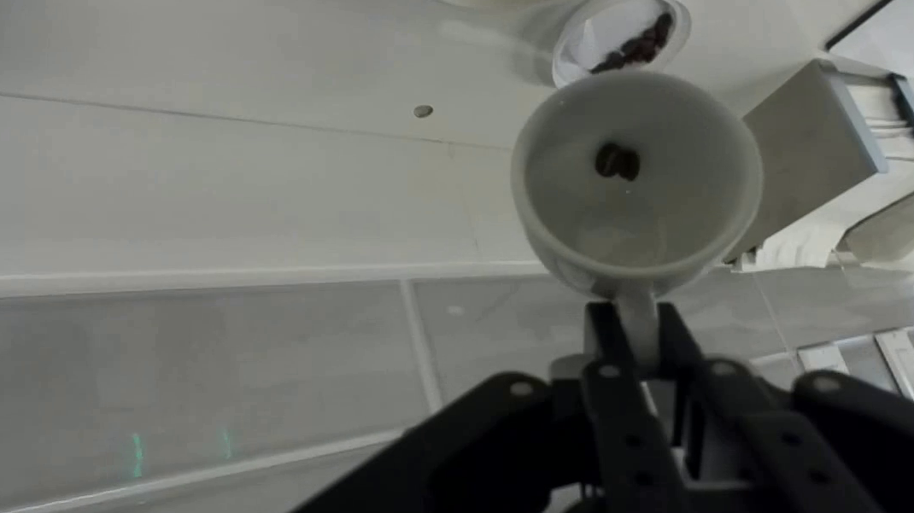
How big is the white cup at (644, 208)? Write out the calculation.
Actual span ≈ 6.2 cm
Edges: (524, 127), (721, 260)
Apparent span = √((721 − 524)² + (260 − 127)²) = 238 px
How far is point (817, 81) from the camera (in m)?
0.51
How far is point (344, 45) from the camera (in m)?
0.35
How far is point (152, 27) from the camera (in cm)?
30.0
